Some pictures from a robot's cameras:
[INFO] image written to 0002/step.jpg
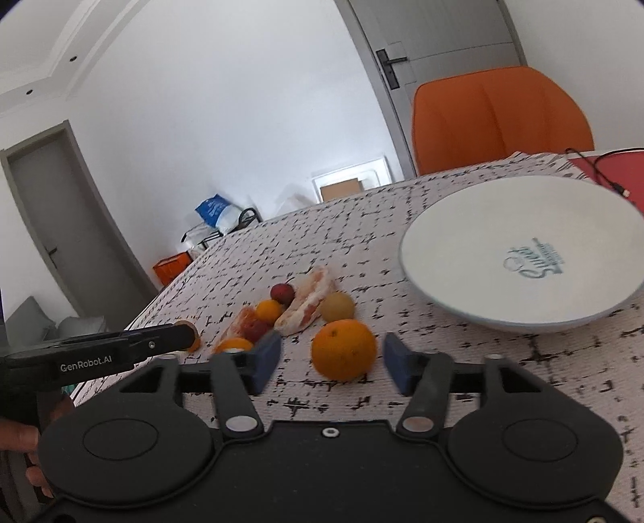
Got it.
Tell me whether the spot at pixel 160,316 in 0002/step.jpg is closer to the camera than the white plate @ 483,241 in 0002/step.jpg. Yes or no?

no

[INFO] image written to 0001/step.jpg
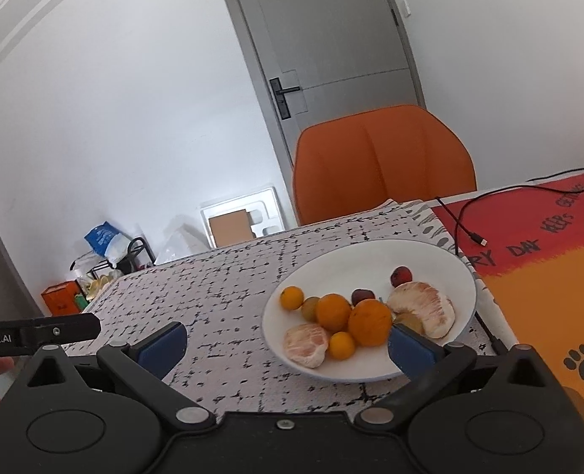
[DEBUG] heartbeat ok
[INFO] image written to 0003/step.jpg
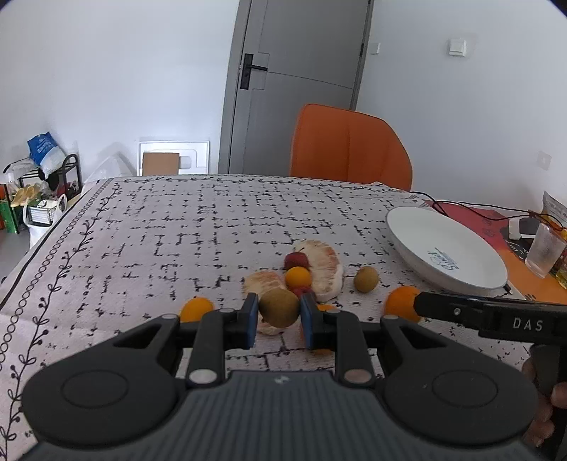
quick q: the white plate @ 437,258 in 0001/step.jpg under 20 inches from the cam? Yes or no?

yes

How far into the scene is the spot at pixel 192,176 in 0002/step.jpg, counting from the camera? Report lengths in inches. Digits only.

78.5

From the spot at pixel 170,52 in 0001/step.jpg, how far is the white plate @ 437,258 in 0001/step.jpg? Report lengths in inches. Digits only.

71.7

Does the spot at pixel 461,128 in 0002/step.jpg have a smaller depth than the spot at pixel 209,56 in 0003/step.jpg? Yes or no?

yes

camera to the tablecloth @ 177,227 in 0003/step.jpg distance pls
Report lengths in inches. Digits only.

12.4

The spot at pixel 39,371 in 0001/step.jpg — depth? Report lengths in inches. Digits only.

2.3

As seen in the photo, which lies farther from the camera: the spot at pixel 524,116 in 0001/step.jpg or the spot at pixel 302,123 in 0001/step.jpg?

spot at pixel 302,123 in 0001/step.jpg

